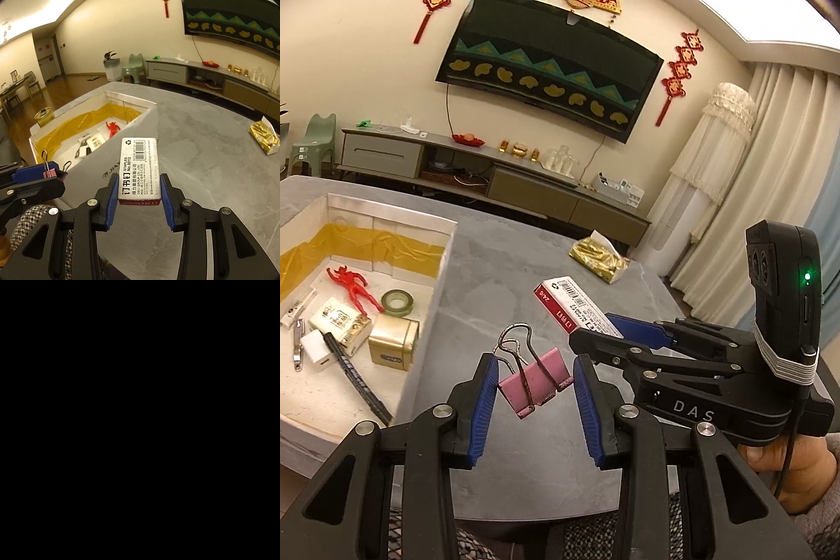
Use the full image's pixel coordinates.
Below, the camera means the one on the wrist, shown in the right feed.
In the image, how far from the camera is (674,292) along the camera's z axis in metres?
2.125

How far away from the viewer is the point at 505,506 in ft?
0.609

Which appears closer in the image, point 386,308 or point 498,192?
point 386,308

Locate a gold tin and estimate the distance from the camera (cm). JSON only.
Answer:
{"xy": [393, 345], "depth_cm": 23.2}

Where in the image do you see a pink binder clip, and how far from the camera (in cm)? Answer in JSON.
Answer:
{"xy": [535, 382], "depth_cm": 11.2}

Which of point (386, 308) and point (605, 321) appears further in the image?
point (386, 308)

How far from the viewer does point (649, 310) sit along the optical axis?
0.638m

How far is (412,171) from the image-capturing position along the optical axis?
1398 mm

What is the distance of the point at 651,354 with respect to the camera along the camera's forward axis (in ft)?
0.461

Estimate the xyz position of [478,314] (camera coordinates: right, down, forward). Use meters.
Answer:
(-0.125, 0.052, 0.389)

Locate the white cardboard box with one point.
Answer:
[425, 315]

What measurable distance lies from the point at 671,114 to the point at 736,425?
7.624 feet

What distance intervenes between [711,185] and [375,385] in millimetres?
2075

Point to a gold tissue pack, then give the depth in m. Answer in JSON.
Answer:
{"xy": [598, 261], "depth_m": 0.662}

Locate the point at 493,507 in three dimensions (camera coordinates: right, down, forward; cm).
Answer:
(-5.8, 21.9, 18.0)

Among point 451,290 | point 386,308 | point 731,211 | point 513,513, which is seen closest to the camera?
point 513,513

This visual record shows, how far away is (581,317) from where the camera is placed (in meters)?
0.185

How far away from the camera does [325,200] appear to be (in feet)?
0.830

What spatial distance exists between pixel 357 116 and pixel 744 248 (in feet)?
9.785

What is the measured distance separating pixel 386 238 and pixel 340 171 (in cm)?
174.1

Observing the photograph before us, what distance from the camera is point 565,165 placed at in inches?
68.73
